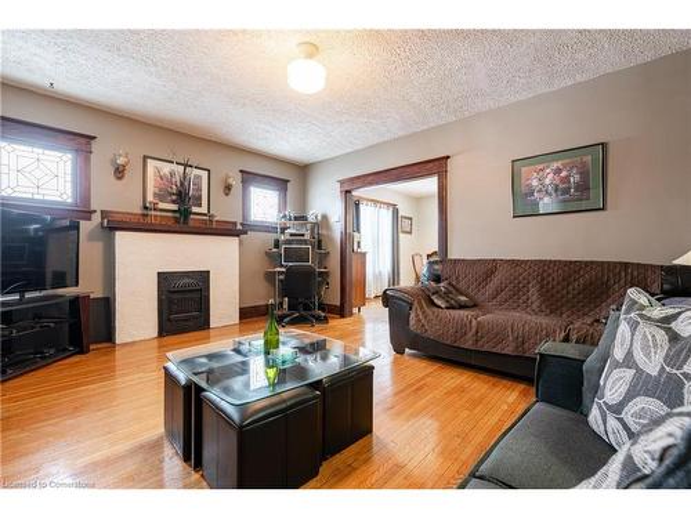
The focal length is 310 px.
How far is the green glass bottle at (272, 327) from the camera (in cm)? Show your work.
Opposite edges: (271, 299), (271, 354)
Real size ≈ 31.8 cm
Apparent size = 354 - 299 = 55 px
Distance = focal length * real size / apparent size = 310 * 31.8 / 55 = 179.2 cm
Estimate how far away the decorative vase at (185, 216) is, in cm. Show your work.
Opposite edges: (184, 204), (184, 225)
Real size ≈ 26.0 cm
Apparent size = 225 - 204 = 21 px
Distance = focal length * real size / apparent size = 310 * 26.0 / 21 = 383.8 cm
